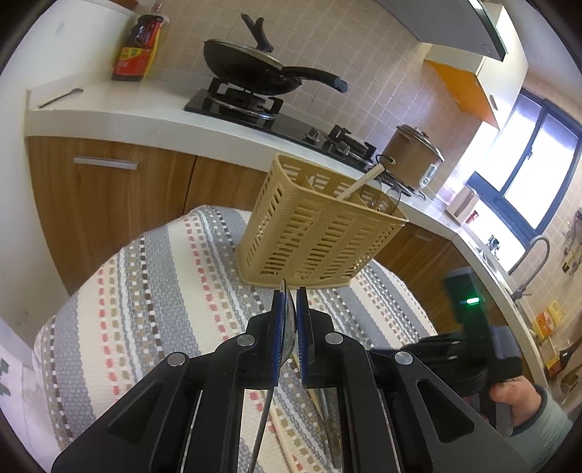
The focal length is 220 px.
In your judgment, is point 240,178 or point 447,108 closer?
point 240,178

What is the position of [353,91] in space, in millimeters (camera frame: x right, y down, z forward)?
(291, -695, 841)

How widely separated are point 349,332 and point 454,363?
16.3 cm

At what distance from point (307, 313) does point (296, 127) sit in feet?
2.085

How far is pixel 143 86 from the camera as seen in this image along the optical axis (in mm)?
405

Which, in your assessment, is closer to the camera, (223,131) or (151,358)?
(151,358)

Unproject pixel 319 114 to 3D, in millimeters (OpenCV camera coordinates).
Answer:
(130, -574, 893)

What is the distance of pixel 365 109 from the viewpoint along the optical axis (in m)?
0.921

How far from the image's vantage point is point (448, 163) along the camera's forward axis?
44.78 inches

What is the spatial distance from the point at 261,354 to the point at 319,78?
17.39 inches

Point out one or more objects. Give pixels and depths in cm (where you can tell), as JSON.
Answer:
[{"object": "rice cooker", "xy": [413, 156], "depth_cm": 81.0}, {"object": "tan slotted utensil basket", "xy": [320, 233], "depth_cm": 23.2}, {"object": "striped cloth", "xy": [153, 291], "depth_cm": 20.2}, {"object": "sauce bottle", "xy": [140, 47]}]

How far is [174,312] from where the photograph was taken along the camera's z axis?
19.9cm

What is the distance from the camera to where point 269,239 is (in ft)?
0.737

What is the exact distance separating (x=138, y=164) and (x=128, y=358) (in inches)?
12.36

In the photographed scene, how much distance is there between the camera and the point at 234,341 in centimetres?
7.7

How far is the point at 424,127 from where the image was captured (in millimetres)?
1056

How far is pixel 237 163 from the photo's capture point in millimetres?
362
